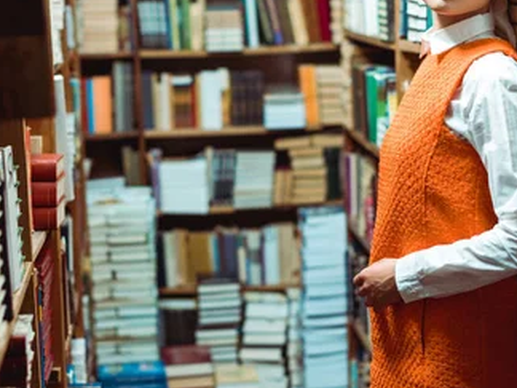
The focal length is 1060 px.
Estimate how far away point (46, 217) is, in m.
2.539
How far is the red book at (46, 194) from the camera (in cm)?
253.9
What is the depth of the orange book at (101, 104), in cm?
484.8
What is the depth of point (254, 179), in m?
4.887
